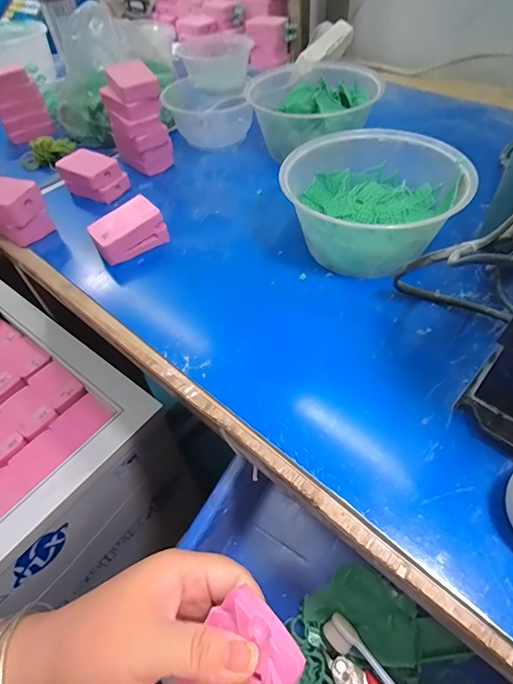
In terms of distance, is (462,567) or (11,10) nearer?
(462,567)

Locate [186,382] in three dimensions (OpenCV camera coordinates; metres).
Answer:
(-0.056, 0.033, 0.326)

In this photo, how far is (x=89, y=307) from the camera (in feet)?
1.258

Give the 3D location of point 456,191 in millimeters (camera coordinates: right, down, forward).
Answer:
(179, -135, 364)

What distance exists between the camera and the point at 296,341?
1.137 ft

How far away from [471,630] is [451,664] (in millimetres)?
132

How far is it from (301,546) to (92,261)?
0.358 m

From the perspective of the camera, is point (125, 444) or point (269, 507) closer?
point (269, 507)

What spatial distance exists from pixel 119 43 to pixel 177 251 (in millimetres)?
413

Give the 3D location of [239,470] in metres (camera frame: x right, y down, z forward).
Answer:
(-0.015, 0.109, 0.343)

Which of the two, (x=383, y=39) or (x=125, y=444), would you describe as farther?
(x=383, y=39)

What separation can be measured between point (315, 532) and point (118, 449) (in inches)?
9.31

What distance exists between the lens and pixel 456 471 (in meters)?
0.265

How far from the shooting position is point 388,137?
1.364 feet

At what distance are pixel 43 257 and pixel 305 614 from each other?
0.434 meters

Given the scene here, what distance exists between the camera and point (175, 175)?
21.32 inches

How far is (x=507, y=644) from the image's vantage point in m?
0.211

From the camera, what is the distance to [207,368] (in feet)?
1.083

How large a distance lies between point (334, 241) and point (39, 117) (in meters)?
0.565

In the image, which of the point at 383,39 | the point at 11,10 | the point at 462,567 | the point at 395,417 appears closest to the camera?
the point at 462,567

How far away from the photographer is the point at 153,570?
0.213 meters

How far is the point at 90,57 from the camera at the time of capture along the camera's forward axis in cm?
60.3

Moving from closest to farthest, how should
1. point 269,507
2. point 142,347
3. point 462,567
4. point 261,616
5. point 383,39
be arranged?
point 261,616
point 462,567
point 142,347
point 269,507
point 383,39
